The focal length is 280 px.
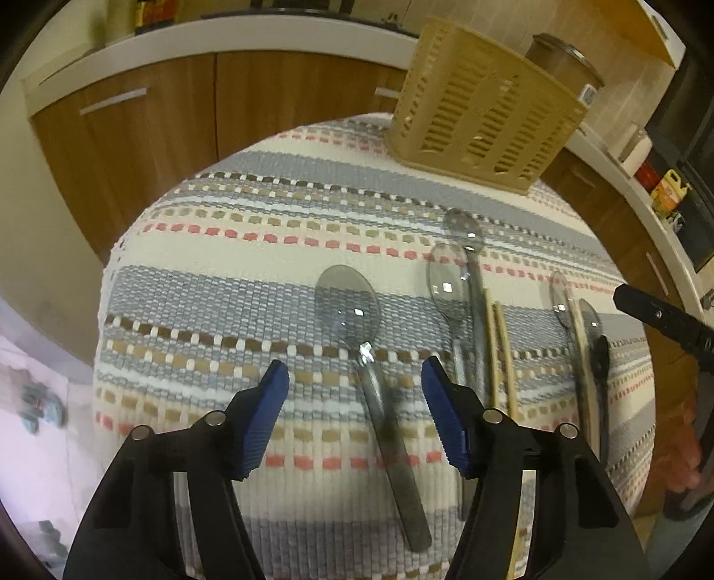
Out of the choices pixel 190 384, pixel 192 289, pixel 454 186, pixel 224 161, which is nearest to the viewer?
pixel 190 384

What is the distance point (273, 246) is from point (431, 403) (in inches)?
4.91

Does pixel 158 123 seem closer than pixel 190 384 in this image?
No

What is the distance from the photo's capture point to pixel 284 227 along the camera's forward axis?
170mm

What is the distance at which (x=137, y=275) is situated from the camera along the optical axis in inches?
5.04

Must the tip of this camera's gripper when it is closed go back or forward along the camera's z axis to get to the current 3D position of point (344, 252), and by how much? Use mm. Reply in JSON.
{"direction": "forward", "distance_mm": 40}

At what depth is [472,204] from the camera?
0.760ft

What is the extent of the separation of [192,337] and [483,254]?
209 mm

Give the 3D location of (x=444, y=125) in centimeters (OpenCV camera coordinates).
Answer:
(7.6, -14.9, 19.8)

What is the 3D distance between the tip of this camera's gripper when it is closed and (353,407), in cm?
2.0

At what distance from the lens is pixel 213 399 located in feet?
0.37

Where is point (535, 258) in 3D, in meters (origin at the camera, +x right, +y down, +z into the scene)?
(0.168, -0.035, 0.218)

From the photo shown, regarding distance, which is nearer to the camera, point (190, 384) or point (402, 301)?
point (190, 384)

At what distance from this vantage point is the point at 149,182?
36.4 centimetres

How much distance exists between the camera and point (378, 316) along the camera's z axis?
0.503 ft

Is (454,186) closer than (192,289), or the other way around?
(192,289)

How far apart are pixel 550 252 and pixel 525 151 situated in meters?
0.11

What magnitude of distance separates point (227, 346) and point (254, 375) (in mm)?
21

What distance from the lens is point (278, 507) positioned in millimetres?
94

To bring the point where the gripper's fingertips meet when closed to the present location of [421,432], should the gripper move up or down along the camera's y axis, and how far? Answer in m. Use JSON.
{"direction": "down", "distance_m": 0.035}

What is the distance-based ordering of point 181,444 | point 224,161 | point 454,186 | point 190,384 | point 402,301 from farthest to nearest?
point 454,186 > point 224,161 > point 402,301 > point 190,384 > point 181,444

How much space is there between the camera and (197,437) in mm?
63

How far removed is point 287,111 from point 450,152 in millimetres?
261

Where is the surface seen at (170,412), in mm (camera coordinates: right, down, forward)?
(-91, 57, 102)

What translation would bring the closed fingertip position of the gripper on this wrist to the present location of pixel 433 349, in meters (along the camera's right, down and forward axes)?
(0.044, -0.004, 0.020)

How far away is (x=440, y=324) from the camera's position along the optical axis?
0.527 feet
